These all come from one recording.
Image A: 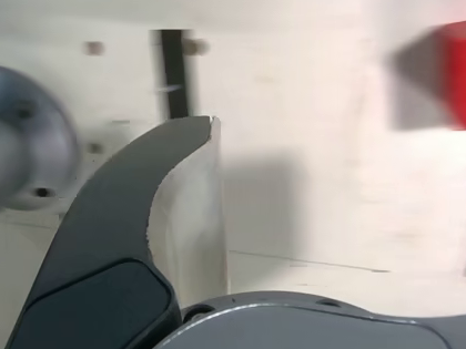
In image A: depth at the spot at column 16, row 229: 34.0 centimeters
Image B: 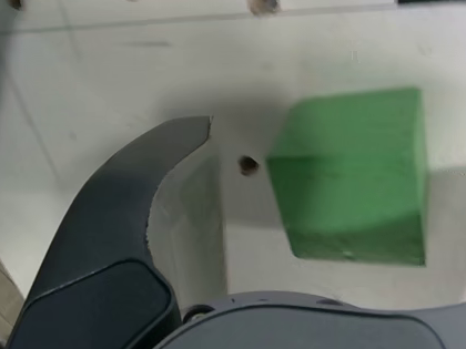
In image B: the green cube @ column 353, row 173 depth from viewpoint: 11.9 centimeters
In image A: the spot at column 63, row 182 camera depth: 29.6 centimeters
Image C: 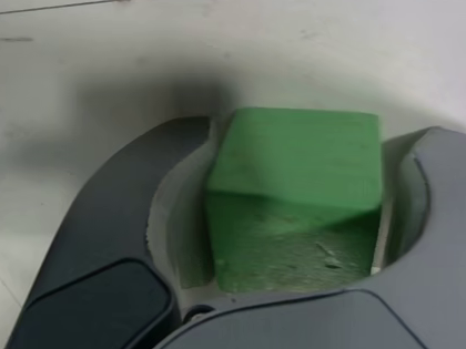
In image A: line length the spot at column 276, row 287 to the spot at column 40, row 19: 23.6 centimeters
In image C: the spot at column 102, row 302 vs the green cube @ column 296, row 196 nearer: the spot at column 102, row 302
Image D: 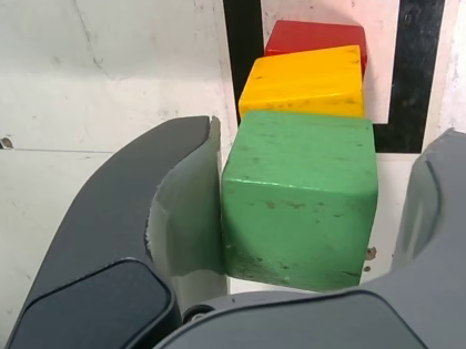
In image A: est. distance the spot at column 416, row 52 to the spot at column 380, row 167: 6.7 centimeters
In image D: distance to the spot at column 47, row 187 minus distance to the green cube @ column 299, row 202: 20.5 centimeters
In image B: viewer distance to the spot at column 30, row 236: 29.1 centimeters
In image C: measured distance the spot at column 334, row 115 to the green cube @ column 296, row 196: 3.5 centimeters
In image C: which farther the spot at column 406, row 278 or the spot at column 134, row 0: the spot at column 134, row 0
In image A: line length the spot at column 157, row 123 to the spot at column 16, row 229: 16.3 centimeters
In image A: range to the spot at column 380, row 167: 25.3 centimeters
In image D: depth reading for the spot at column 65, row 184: 30.4 centimeters
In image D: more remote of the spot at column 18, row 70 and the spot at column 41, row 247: the spot at column 41, row 247
